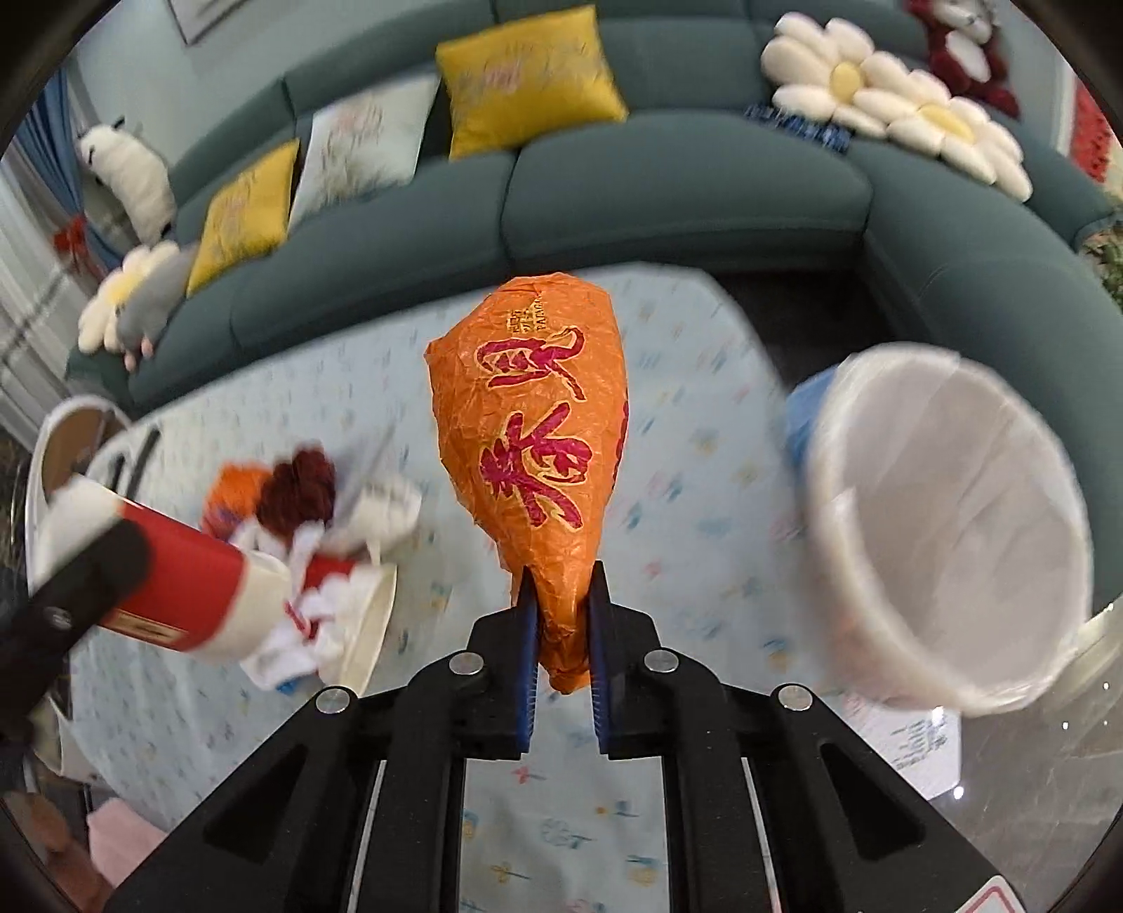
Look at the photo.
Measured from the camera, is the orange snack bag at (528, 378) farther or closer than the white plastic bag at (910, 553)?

Closer.

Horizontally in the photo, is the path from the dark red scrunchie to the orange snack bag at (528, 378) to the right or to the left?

Right.

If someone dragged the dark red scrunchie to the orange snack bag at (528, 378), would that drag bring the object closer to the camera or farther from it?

Closer.

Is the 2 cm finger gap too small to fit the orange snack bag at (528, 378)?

Yes.

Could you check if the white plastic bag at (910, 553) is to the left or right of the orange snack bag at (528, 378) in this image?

Right.

